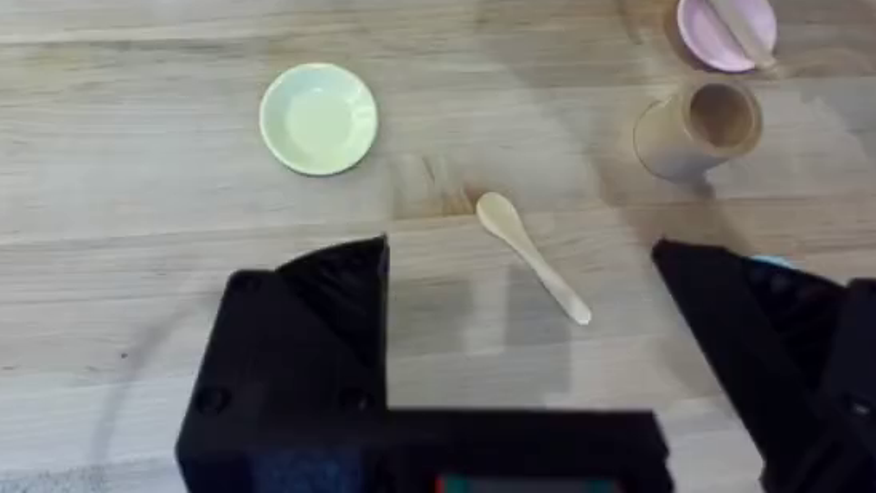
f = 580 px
the tan cup at x=697, y=132 how wide
I need it in inches. Just the number.
2.1
